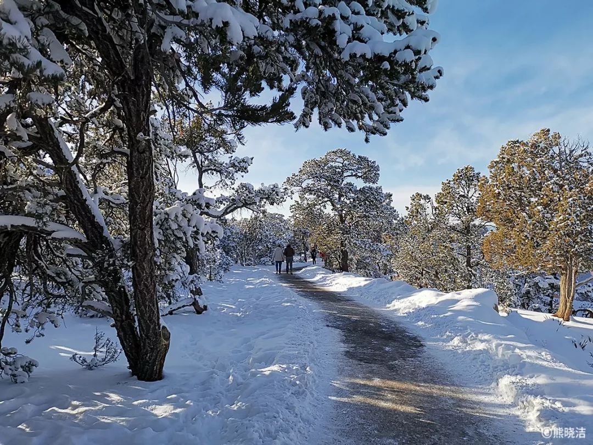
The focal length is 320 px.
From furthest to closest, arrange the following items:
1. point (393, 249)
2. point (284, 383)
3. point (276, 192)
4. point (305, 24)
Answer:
1. point (393, 249)
2. point (276, 192)
3. point (284, 383)
4. point (305, 24)

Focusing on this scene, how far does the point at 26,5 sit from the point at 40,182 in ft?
9.17

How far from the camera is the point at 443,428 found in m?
3.49

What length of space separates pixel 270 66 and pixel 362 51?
53.3 inches

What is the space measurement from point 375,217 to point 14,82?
20064mm

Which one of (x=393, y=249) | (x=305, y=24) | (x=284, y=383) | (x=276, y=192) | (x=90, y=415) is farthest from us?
(x=393, y=249)

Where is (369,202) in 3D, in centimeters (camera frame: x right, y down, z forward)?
(489, -131, 2127)

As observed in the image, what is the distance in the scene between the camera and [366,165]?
21516 mm

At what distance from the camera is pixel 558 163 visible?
50.8ft

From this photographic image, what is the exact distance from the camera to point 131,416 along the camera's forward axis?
3648mm

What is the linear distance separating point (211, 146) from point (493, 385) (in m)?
10.2

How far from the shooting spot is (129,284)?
6.82 metres

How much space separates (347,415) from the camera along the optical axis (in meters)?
3.81

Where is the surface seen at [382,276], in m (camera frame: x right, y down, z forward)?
(9.84, 6.13, 36.25)

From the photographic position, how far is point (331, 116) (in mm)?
4473

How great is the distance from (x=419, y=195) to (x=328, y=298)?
53.2ft

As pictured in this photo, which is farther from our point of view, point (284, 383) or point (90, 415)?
point (284, 383)

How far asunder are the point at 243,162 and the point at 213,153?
115cm

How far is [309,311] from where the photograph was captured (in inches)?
376

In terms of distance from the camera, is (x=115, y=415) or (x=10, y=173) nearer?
(x=115, y=415)

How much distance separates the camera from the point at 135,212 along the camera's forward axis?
4.25 metres

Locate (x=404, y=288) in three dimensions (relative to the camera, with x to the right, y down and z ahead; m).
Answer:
(4.04, 2.46, 11.79)
